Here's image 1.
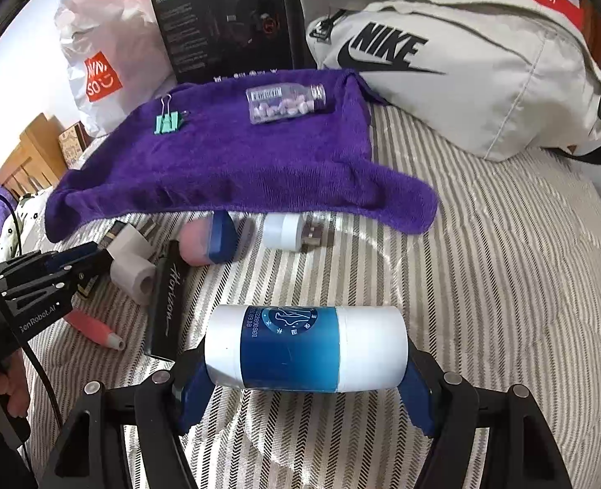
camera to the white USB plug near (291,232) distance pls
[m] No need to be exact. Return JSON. {"result_m": 0.15}
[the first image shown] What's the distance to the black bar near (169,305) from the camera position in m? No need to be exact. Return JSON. {"result_m": 0.13}
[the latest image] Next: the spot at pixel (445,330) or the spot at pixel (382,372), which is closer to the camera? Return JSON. {"result": "spot at pixel (382,372)"}
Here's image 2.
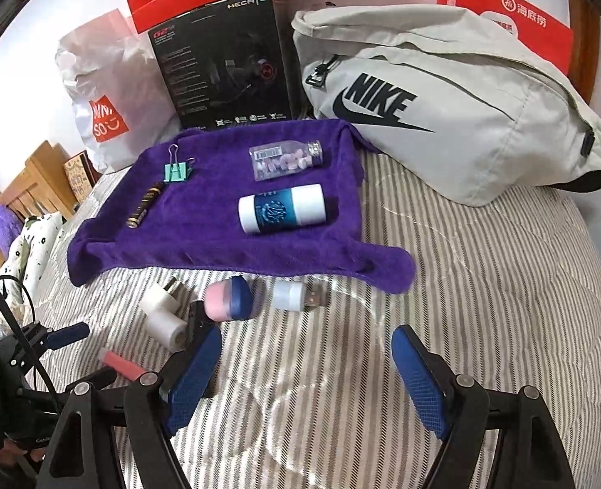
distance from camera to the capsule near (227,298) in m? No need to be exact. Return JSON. {"result_m": 0.19}
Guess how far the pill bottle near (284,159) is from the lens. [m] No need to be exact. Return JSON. {"result_m": 0.27}
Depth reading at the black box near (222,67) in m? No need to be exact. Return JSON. {"result_m": 0.31}
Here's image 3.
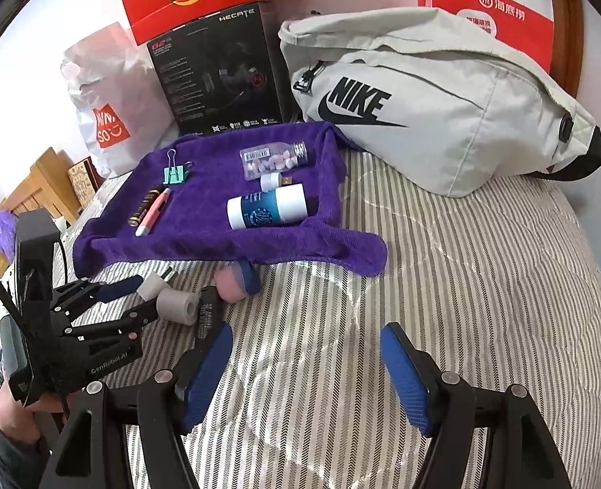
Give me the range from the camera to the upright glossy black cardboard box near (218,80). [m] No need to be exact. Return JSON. {"result_m": 0.35}
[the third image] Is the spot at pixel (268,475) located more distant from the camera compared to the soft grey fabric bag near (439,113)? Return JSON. {"result": false}
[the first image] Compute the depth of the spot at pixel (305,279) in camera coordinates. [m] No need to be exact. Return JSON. {"result_m": 0.15}
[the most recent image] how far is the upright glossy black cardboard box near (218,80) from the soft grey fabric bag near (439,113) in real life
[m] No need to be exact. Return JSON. {"result_m": 0.34}
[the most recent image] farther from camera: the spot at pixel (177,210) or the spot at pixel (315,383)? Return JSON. {"result": "spot at pixel (177,210)"}
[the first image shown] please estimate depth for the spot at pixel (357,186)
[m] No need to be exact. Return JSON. {"result_m": 0.15}
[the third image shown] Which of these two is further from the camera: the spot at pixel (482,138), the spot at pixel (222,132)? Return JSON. {"result": "spot at pixel (222,132)"}
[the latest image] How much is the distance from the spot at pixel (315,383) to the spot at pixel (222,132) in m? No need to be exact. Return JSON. {"result_m": 0.44}
